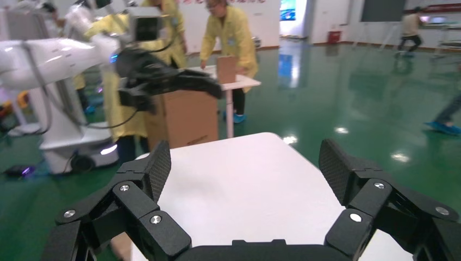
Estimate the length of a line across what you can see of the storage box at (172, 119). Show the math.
Physical size ≈ 44.6 cm
Endpoints: (145, 121), (216, 117)
Size in the image = √((216 - 145)² + (121 - 117)²) = 71 px
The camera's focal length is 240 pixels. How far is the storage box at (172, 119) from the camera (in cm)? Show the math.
Depth = focal length × physical size / size in the image = 240 × 44.6 / 71 = 150.8 cm
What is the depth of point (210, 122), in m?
1.532
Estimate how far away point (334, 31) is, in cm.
642.4
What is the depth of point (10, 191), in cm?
179.3
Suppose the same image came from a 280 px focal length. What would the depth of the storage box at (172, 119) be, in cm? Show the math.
Depth = focal length × physical size / size in the image = 280 × 44.6 / 71 = 175.9 cm
